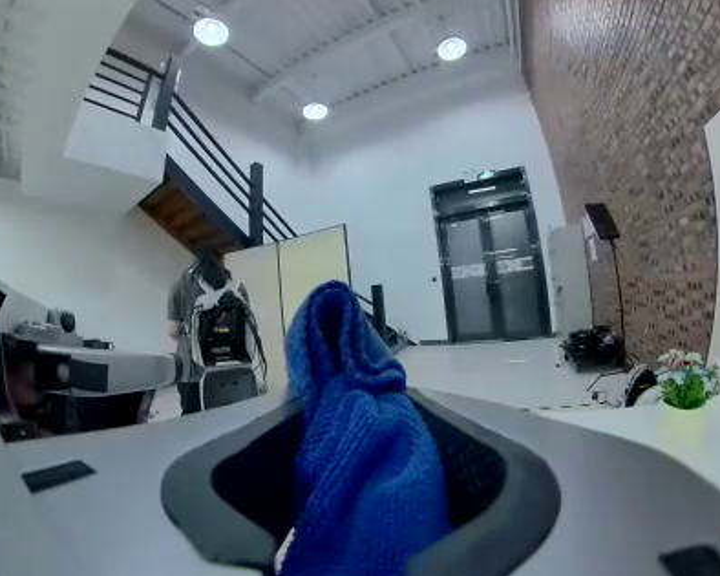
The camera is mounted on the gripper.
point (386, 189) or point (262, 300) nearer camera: point (262, 300)
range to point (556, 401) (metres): 2.18
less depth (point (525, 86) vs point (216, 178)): point (216, 178)
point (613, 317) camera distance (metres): 2.65
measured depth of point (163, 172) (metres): 2.53
